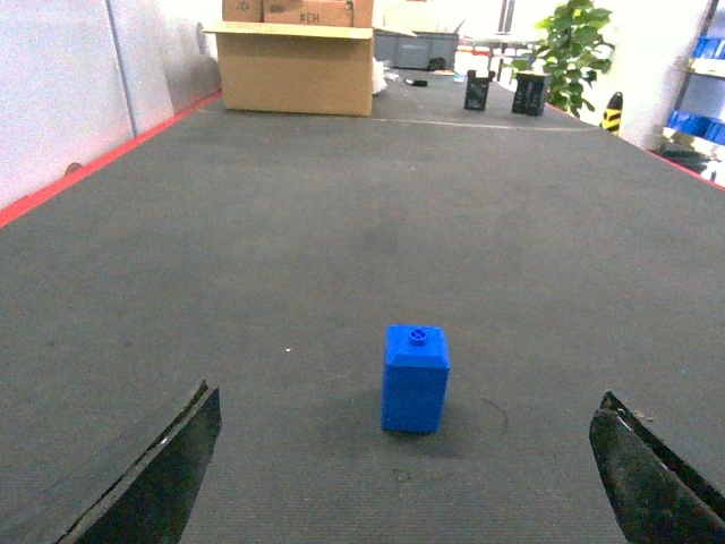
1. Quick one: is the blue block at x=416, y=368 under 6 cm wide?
yes
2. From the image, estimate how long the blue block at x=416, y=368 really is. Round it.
8 cm, roughly.
